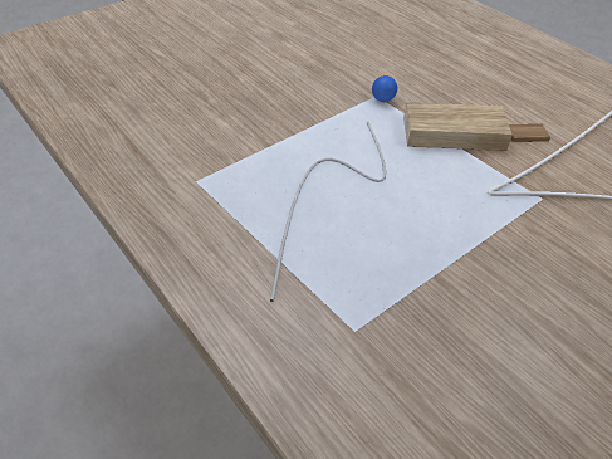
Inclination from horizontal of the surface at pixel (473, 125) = 0 deg
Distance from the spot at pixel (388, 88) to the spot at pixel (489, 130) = 16.4cm
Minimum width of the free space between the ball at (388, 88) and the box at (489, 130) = 3.6cm
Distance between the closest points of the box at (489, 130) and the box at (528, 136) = 0.9cm
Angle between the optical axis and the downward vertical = 45 deg
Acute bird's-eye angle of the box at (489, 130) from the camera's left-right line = 2 deg
